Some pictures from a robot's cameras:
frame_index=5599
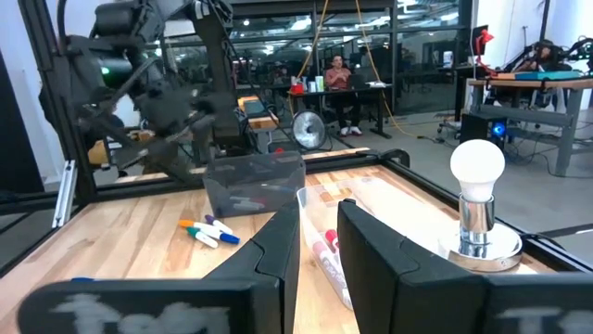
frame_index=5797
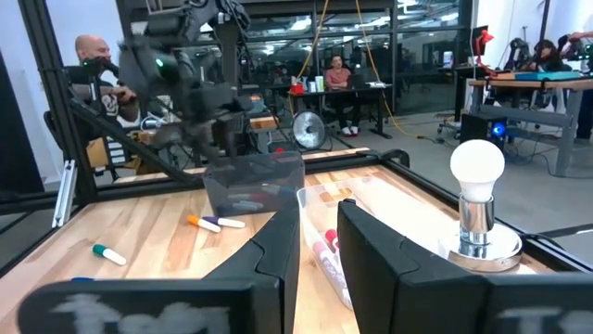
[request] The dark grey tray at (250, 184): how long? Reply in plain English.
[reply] The estimated length of the dark grey tray at (250, 184) is 7.0 inches.
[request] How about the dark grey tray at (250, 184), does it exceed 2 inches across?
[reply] yes
